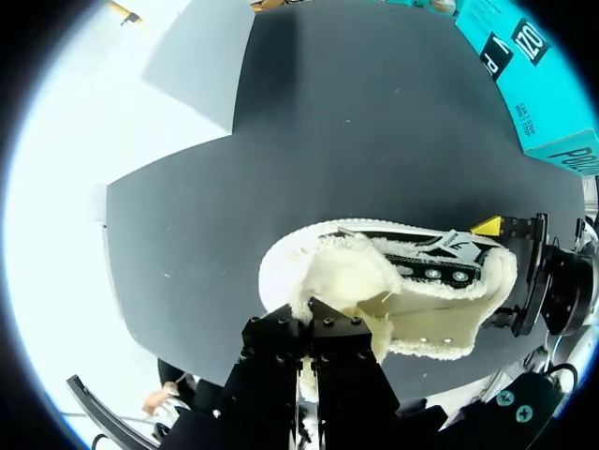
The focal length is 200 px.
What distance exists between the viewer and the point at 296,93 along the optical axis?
187 mm

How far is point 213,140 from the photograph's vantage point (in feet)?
0.68

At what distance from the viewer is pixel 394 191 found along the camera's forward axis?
0.18 m

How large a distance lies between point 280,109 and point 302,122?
0.03m

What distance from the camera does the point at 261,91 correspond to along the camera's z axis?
0.19 metres

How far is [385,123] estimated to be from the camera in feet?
0.56

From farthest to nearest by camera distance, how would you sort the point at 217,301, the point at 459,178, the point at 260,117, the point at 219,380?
1. the point at 219,380
2. the point at 217,301
3. the point at 260,117
4. the point at 459,178

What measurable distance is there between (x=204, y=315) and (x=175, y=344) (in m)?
0.14

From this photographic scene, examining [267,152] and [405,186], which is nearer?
[405,186]

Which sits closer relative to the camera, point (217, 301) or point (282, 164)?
point (282, 164)

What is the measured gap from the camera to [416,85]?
0.516 feet

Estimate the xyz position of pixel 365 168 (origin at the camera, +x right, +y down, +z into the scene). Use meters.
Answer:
(0.059, -0.060, 0.180)

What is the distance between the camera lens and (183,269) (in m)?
0.23

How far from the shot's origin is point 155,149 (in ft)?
0.61

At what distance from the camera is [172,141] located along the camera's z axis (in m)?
0.18

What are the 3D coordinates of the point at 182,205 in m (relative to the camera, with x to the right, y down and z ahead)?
(-0.164, -0.033, 0.225)

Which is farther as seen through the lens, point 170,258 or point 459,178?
point 170,258

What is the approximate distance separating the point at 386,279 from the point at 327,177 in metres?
0.11

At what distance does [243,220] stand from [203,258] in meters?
0.08

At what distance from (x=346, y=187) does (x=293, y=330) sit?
14.3 cm

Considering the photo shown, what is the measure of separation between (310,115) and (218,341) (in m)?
0.31

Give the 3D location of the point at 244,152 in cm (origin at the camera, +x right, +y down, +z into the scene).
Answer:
(-6.8, -8.7, 20.3)

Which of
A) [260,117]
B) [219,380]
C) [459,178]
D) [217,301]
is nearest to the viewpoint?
[459,178]
